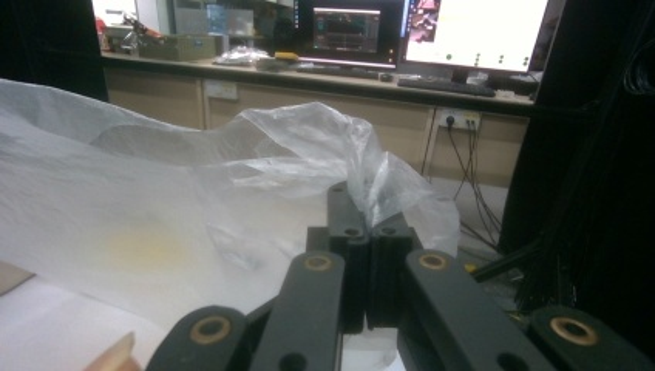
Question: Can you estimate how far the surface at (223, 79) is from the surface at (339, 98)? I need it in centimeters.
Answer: Close to 57.8 cm.

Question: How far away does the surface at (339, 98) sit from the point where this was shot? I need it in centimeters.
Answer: That's 164.6 cm.

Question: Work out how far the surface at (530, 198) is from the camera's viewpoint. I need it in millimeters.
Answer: About 1246 mm from the camera.

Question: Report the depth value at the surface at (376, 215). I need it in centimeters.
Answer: Looks like 9.6 cm.

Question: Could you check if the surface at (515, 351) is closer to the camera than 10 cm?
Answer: Yes

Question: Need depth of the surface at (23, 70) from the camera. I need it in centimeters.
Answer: Close to 122.7 cm.

